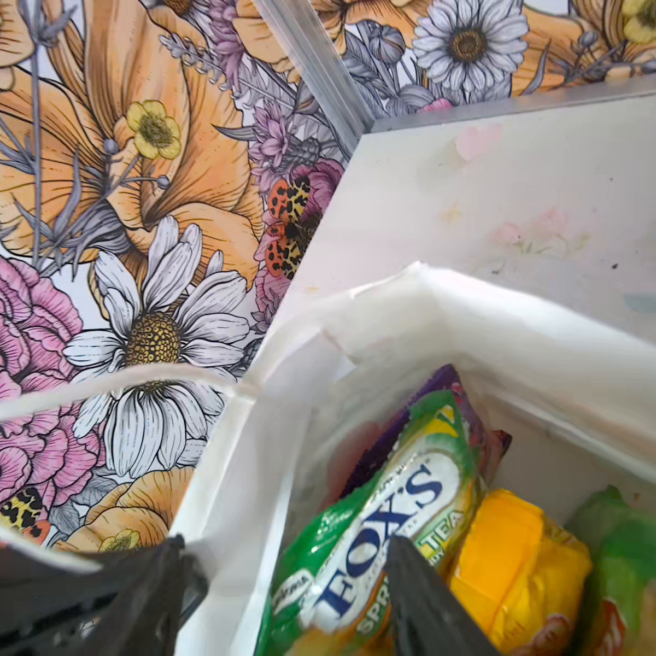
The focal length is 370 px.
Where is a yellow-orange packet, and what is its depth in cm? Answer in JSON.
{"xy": [525, 566], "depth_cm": 14.4}
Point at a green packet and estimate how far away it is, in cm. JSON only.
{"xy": [328, 609], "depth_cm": 14.6}
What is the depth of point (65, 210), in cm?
39.6
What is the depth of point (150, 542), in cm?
58.4
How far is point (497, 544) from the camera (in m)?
0.148
